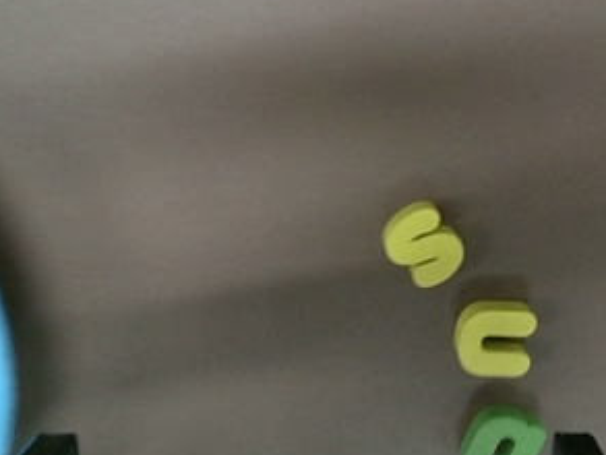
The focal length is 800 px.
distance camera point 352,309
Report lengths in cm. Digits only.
26
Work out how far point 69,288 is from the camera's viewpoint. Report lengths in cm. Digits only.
25
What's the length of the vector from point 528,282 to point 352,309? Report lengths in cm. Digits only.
6
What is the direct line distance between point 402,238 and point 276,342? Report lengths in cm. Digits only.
5
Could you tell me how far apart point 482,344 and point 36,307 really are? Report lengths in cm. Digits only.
14
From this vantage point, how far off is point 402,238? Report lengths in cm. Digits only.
24
